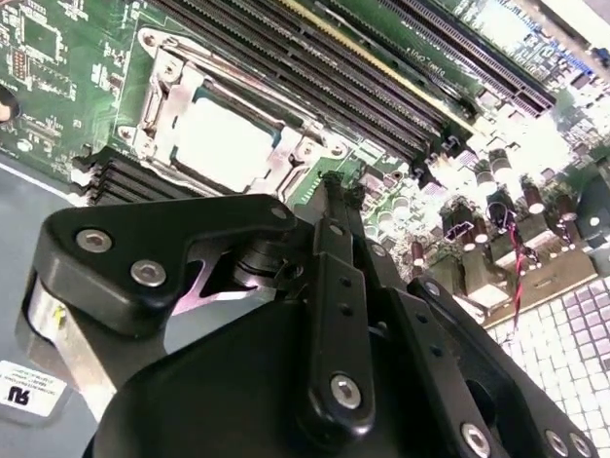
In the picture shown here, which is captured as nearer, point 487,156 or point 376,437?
point 376,437

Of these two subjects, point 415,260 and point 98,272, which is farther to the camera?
point 415,260

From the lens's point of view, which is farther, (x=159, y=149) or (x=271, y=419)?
(x=159, y=149)

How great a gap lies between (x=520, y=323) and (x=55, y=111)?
25.8 cm

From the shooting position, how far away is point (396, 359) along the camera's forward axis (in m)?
0.084

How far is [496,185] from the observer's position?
0.173m

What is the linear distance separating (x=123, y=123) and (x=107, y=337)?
15.6 cm

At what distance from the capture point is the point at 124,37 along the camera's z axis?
162 millimetres

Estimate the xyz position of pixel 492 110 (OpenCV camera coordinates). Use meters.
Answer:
(0.077, -0.048, 0.157)

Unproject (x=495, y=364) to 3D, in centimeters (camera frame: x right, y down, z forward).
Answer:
(4.7, 3.3, 9.5)

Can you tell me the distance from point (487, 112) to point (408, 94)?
1.36 inches

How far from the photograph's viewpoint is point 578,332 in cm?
16.3

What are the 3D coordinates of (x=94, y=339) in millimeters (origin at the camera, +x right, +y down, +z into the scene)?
(-37, 20, 68)

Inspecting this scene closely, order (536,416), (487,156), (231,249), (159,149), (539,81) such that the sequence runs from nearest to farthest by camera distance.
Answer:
(536,416)
(231,249)
(539,81)
(487,156)
(159,149)

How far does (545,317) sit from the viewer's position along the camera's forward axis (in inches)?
7.03

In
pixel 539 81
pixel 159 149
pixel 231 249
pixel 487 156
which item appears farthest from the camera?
pixel 159 149

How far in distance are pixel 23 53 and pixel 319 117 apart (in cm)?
14.0

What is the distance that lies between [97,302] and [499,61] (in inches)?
5.71

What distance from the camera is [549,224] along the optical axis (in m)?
0.179

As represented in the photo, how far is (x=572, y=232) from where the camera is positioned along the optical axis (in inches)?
7.13

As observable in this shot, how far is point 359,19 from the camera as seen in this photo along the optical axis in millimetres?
142

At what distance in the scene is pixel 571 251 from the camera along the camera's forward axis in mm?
179

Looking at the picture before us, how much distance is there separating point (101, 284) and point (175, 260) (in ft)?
0.050
